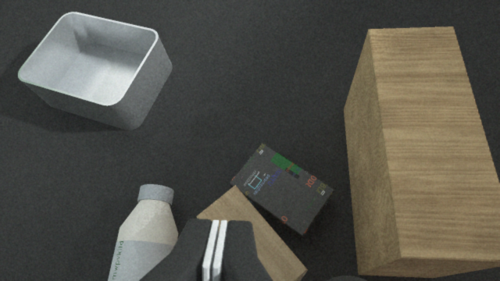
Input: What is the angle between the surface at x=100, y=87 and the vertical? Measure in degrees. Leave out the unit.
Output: 90
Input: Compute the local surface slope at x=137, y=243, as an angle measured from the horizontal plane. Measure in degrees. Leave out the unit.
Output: 4
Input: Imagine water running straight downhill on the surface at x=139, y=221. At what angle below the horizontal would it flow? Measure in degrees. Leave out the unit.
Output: 25
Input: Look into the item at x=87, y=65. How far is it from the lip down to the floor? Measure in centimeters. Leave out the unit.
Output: 4.8
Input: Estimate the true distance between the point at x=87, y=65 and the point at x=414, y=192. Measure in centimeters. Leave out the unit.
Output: 38.6
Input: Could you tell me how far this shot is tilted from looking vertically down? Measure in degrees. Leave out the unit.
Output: 27
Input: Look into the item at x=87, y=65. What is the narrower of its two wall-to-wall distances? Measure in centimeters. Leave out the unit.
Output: 9.7
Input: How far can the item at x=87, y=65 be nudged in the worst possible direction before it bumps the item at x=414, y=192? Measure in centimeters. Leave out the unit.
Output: 20.3
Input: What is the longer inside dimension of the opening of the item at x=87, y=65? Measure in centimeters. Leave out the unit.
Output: 12.3
